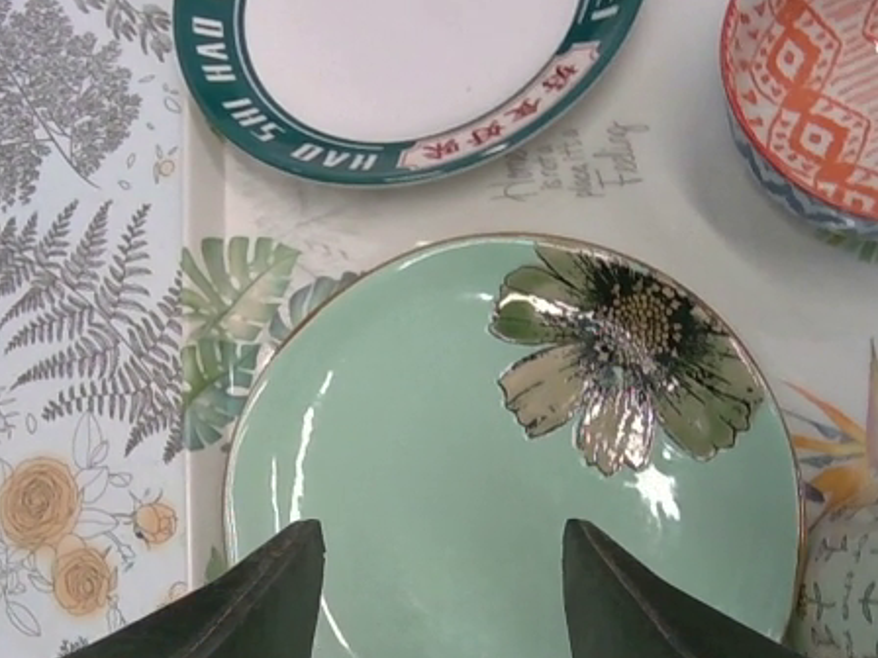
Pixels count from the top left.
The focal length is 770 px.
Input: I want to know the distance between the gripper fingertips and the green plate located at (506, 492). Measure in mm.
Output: 131
